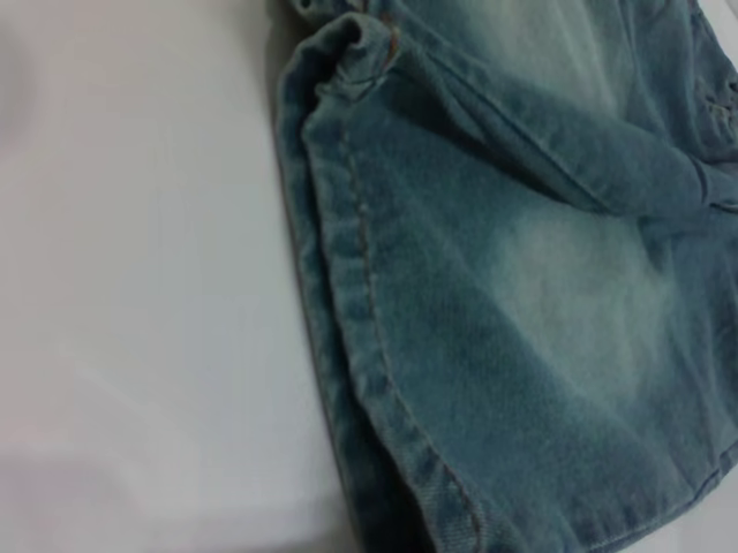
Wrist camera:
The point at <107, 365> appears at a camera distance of 142 mm.
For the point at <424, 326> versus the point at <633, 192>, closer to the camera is the point at <424, 326>.
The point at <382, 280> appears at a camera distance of 197 mm.
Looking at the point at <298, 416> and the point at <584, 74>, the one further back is the point at <584, 74>.
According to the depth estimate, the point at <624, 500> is 281 mm from the camera.
